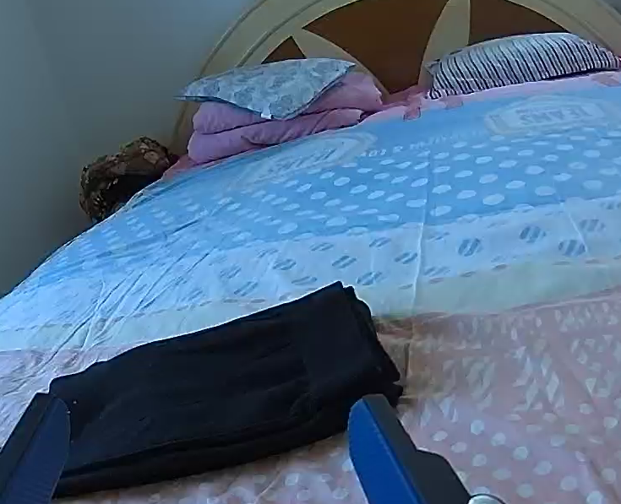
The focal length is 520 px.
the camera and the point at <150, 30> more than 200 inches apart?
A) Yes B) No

B)

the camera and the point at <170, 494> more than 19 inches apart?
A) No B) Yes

A)

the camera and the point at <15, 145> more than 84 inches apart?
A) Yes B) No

B)

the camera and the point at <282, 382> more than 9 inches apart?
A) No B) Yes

B)

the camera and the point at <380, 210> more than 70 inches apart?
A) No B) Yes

A)

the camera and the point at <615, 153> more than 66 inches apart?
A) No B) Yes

A)

